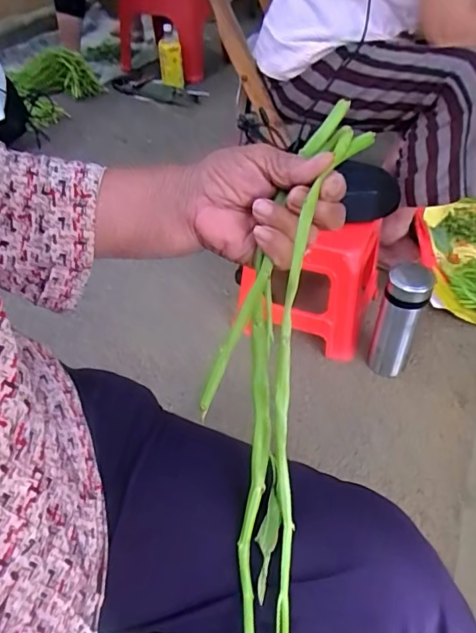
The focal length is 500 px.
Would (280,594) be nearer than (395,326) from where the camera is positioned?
Yes

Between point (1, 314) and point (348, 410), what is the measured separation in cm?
81.3

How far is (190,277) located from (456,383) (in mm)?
656

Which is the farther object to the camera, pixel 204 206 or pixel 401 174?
pixel 401 174

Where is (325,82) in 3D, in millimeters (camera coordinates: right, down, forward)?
(187, -482, 1135)

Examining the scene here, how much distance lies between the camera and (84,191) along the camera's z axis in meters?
0.38

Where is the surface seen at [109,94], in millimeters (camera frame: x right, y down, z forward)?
(-546, -924, 2310)

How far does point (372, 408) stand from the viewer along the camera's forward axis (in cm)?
97.3

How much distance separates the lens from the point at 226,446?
0.42 metres

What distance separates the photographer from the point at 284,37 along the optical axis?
3.749 feet

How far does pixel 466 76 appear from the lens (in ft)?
3.21

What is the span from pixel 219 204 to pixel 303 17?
1020 mm

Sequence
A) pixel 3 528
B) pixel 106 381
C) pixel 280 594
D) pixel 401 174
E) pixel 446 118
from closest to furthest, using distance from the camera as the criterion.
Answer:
1. pixel 3 528
2. pixel 280 594
3. pixel 106 381
4. pixel 446 118
5. pixel 401 174

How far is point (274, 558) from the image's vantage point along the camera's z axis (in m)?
0.34

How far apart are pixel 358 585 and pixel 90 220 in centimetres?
32.6

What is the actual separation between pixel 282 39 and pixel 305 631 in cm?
113.5

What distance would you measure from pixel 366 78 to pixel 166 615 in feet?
3.47

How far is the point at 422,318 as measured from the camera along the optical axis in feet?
3.72

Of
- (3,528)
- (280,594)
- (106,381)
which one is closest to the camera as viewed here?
(3,528)

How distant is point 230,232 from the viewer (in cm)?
37.9

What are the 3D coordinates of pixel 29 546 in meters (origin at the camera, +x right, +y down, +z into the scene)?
(-0.110, 0.122, 0.250)

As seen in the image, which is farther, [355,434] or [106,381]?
[355,434]

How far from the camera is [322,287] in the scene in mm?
1221
